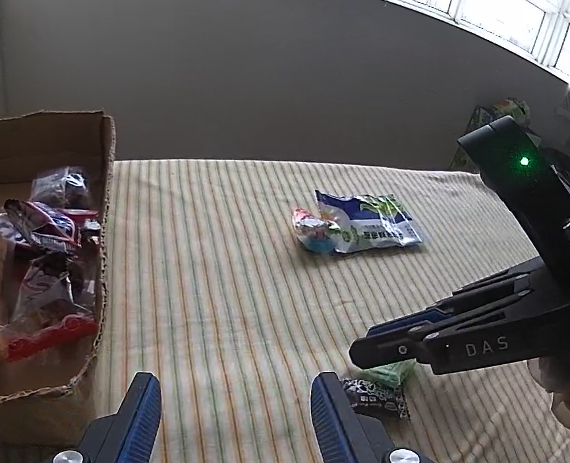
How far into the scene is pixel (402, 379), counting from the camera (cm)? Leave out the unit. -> 23.3
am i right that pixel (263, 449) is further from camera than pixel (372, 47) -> nope
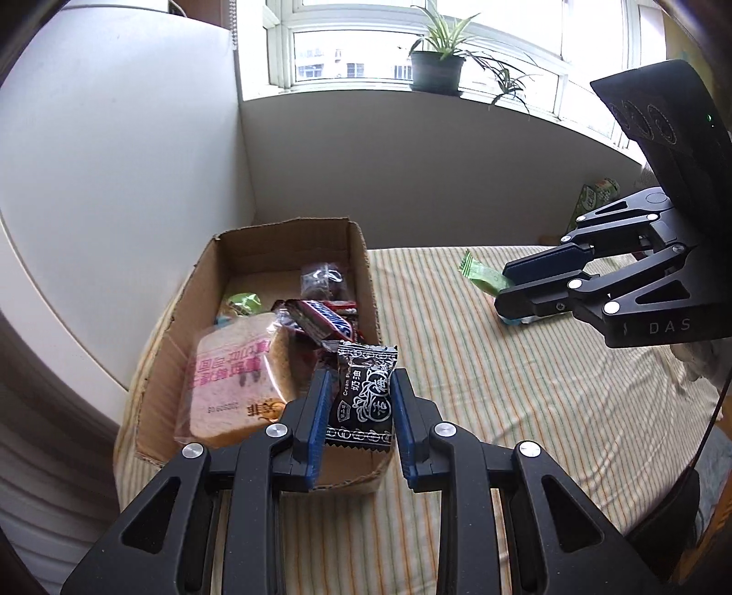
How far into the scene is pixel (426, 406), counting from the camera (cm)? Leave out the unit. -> 9.4
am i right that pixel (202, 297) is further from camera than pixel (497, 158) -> nope
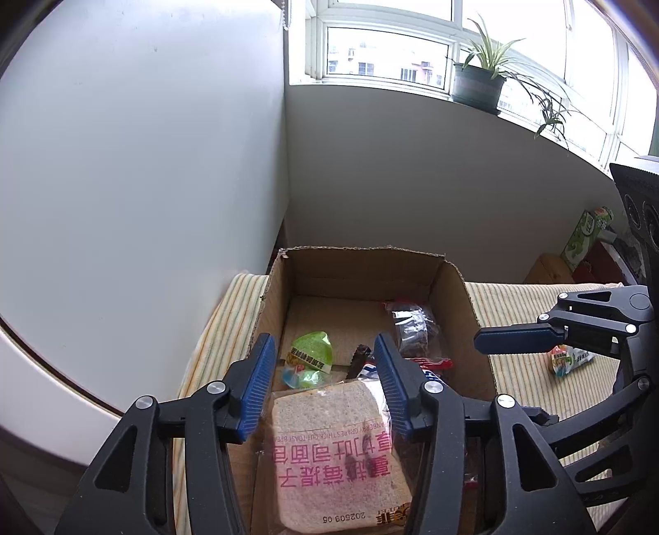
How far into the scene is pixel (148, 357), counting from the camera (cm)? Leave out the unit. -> 14.2
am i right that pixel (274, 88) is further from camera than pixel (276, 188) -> nope
